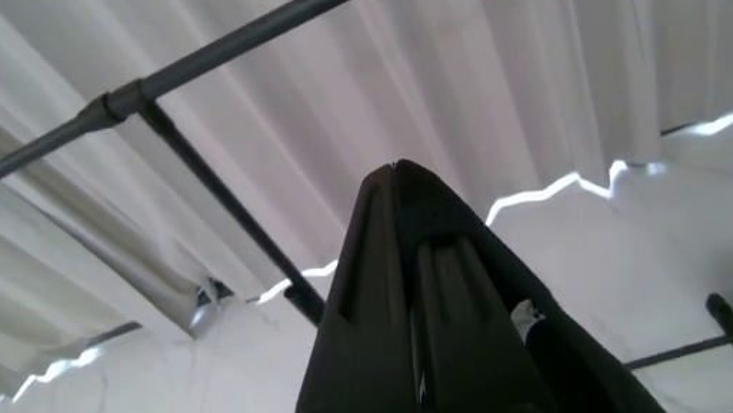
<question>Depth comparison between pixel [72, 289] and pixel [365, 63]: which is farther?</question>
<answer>Pixel [72, 289].</answer>
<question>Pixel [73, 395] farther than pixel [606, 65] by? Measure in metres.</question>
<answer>0.67 metres.</answer>
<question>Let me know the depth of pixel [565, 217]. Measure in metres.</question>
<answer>1.51 metres.</answer>
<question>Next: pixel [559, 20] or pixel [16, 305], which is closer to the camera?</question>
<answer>Pixel [559, 20].</answer>
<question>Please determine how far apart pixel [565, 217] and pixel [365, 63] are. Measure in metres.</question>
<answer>0.82 metres.</answer>
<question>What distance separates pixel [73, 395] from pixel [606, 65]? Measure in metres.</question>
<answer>2.36 metres.</answer>
